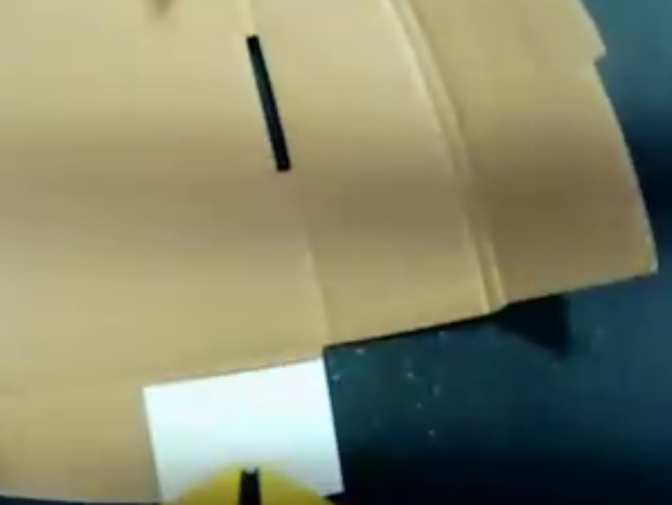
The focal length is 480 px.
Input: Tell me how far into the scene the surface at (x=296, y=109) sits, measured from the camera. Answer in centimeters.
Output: 12.7
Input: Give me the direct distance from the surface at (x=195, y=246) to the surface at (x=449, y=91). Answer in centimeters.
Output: 8.2
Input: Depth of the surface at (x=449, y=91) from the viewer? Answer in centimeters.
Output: 12.0
